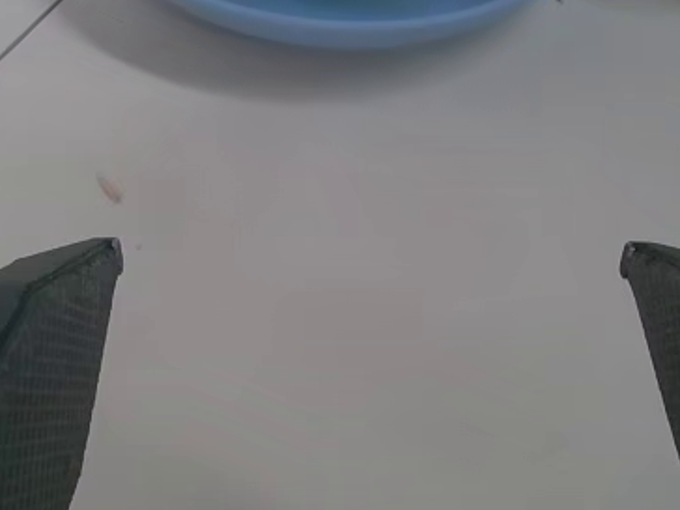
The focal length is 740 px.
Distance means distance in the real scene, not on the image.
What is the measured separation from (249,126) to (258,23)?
31 millimetres

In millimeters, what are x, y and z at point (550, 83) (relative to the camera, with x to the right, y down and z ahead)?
(69, -57, 243)

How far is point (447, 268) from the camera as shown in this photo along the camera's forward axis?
0.672 ft

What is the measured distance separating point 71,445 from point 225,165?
146 mm

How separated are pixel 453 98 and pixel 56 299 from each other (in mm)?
180

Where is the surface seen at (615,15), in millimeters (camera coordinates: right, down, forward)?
(98, -85, 261)

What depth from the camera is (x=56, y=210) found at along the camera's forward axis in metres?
0.209

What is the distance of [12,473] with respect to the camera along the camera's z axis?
67mm

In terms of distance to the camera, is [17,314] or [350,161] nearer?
[17,314]

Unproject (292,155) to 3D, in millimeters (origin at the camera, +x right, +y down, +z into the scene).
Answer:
(-15, -30, 222)

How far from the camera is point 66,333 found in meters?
0.081

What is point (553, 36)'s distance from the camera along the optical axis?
253 millimetres

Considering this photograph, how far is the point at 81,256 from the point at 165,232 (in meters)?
0.118

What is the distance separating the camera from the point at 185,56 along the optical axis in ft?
0.786

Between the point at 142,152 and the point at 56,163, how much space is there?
0.085ft

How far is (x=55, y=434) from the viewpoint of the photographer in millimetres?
77

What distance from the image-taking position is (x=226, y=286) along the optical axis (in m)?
0.198

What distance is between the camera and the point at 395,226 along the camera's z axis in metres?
0.212
